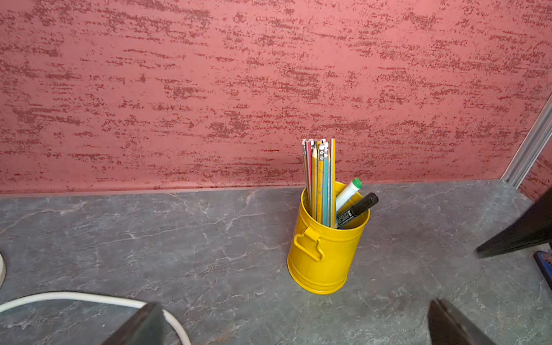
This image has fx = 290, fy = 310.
Work out how far point (262,87) is from the camera's viewpoint. The range from the camera to point (262,87) is 481 millimetres.
What's the 3D distance point (332,94) to point (36,5)? The 3D distance between point (332,94) and point (36,5) comes to 432 millimetres.
If you measured from the camera, would point (332,94) or point (427,187) be closer? From the camera's viewpoint, the closer of point (332,94) and point (427,187) is point (332,94).
Any idea how far point (427,187) is from point (52,144)? The estimated distance from point (52,144) to point (427,187) is 726 millimetres.
